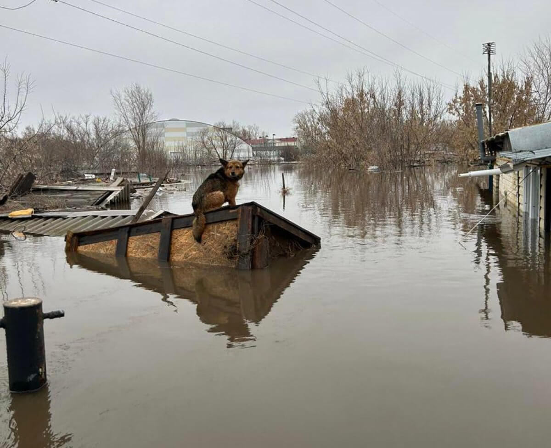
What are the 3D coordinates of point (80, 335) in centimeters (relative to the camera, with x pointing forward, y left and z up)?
(654, 247, -141)

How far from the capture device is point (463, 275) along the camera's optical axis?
893 cm

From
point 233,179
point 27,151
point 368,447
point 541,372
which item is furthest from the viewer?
point 27,151

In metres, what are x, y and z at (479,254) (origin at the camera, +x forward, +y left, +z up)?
(10.63, -4.21, -0.64)

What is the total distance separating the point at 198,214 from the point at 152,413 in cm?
574

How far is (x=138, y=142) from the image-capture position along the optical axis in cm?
5975

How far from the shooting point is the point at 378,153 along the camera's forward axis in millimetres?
52719

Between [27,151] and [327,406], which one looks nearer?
[327,406]

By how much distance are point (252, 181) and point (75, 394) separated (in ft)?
137

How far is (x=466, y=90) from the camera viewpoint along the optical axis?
50.4 m

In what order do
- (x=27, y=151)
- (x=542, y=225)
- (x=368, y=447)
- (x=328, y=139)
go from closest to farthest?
(x=368, y=447), (x=542, y=225), (x=27, y=151), (x=328, y=139)

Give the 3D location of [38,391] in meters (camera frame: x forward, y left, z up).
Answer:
(4.78, 2.19, -1.55)

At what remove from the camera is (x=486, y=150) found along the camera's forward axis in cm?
2522

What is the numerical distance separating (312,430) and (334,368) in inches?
47.7

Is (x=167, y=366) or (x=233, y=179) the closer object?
(x=167, y=366)

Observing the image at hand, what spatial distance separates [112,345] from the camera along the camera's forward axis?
612 cm

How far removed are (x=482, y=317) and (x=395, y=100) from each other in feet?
170

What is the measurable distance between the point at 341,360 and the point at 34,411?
2944mm

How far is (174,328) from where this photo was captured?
670cm

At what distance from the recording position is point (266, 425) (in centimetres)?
420

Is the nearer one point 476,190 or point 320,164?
point 476,190

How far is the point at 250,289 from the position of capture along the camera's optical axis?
8.59 meters

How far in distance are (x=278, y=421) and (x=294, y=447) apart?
40 centimetres
